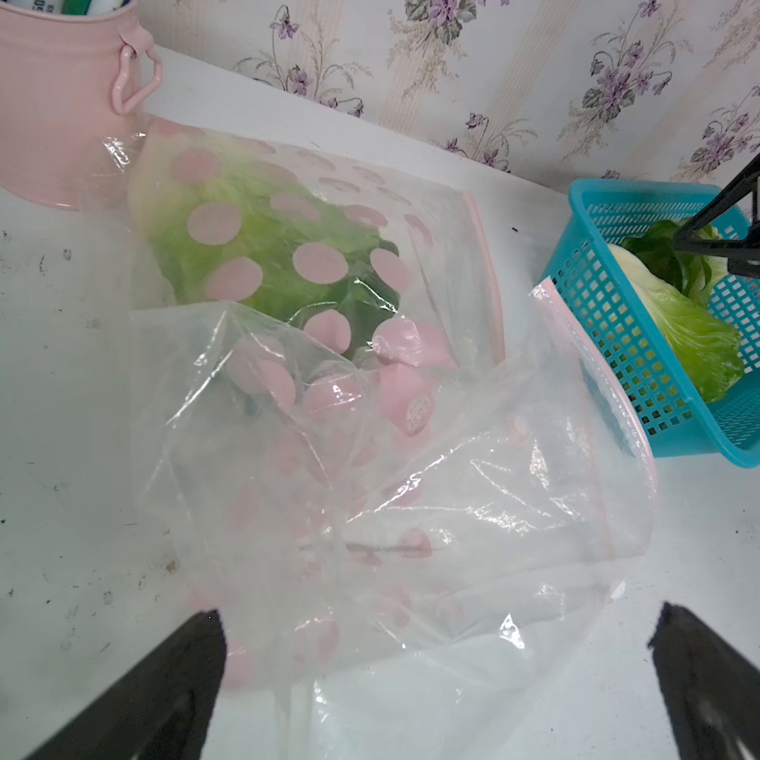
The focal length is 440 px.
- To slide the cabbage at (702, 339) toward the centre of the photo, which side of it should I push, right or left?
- Right
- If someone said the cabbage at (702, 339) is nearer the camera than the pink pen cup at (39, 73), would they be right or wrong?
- Wrong
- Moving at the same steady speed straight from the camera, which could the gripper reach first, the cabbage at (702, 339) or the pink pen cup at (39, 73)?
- The pink pen cup
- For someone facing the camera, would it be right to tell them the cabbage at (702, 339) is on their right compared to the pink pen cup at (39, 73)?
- No
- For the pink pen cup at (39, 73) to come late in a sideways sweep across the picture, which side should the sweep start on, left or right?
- Right
